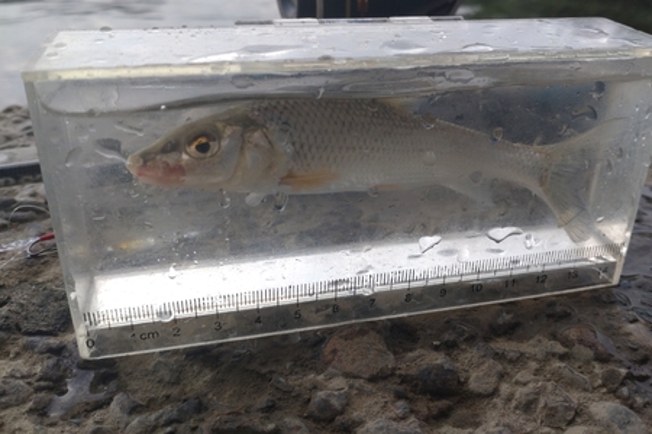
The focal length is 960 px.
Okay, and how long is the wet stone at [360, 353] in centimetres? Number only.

1.8

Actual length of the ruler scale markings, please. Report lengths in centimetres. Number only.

14.1

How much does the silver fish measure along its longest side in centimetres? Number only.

12.2

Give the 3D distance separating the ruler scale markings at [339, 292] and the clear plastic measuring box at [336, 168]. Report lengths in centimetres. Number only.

3.2

